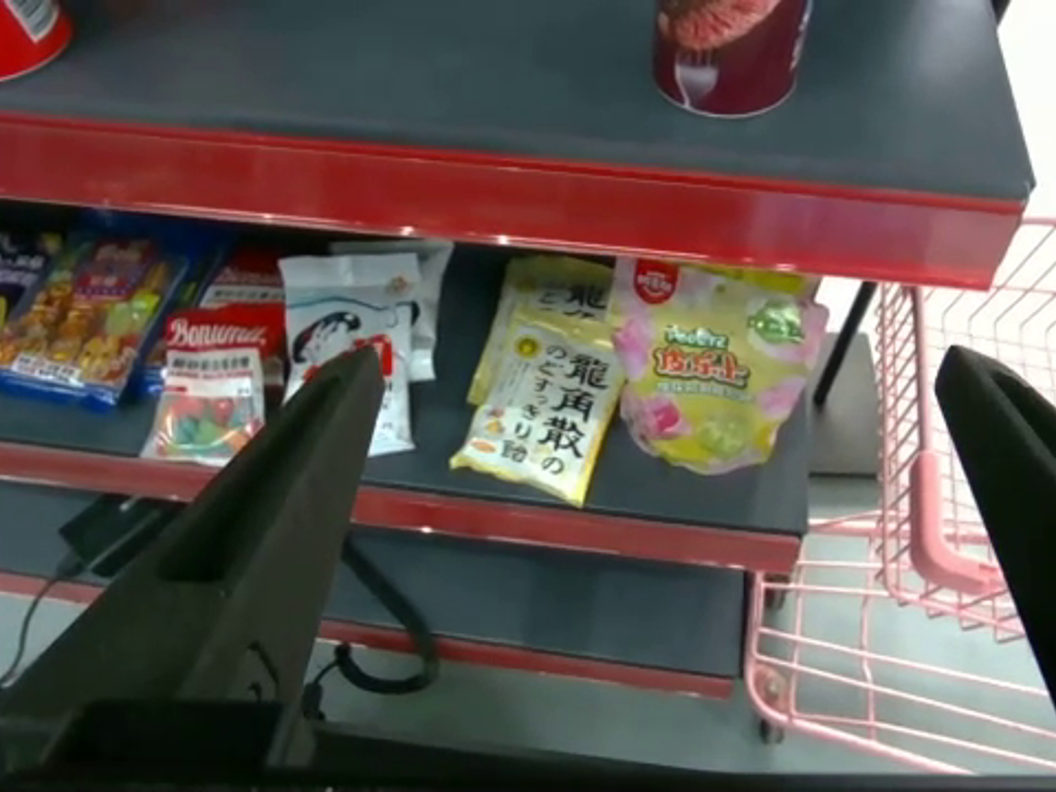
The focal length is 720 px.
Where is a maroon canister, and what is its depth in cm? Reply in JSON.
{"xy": [727, 47], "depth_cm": 27.9}
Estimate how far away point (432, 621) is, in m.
1.031
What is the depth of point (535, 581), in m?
1.047
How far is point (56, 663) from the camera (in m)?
0.066
